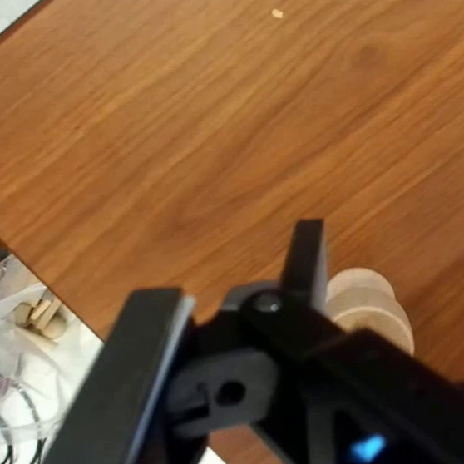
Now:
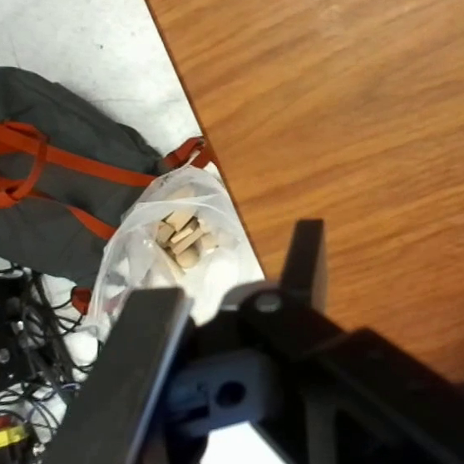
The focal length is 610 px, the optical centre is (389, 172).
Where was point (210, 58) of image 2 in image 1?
[35, 230]
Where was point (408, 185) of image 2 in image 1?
[227, 278]
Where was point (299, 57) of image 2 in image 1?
[110, 211]
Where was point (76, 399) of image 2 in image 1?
on the gripper
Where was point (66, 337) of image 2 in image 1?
out of view
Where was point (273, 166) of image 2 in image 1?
[117, 296]
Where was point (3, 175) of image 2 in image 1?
out of view
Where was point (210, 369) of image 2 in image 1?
on the gripper
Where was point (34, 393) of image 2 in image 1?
out of view
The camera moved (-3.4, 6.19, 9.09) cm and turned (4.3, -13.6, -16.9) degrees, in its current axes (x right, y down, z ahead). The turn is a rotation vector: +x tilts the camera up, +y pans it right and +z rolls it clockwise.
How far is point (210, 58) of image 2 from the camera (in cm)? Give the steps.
Same point in image 1: (35, 230)
Lens distortion: small
With the camera's turn undone = (35, 230) rotated by (-4.3, 13.6, 16.9) degrees = (198, 192)
Parallax in y = 192 − 58 = 134 px
Pixels from centre = 192 − 172 = 20 px
Depth = (focal length × move down − pixels from centre × move ahead) / parallax = (610 × 6.19 − 20 × 9.09) / 134 = (3775.9 − 181.8) / 134 = 3594.1 / 134 = 26.8 cm
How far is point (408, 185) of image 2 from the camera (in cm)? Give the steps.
Same point in image 1: (227, 278)
Lens distortion: small
With the camera's turn undone = (227, 278) rotated by (-4.3, 13.6, 16.9) degrees = (343, 291)
Parallax in y = 291 − 185 = 106 px
Pixels from centre = 291 − 172 = 119 px
Depth = (focal length × move down − pixels from centre × move ahead) / parallax = (610 × 6.19 − 119 × 9.09) / 106 = (3775.9 − 1081.71) / 106 = 2694.19 / 106 = 25.4 cm
